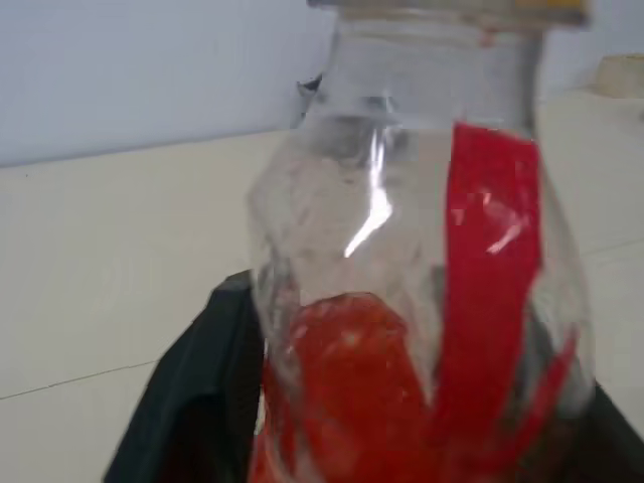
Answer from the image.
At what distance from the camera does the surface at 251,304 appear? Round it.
3 inches.
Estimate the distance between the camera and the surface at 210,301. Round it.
3 inches, roughly.
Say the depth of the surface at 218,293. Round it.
That's 3 inches.
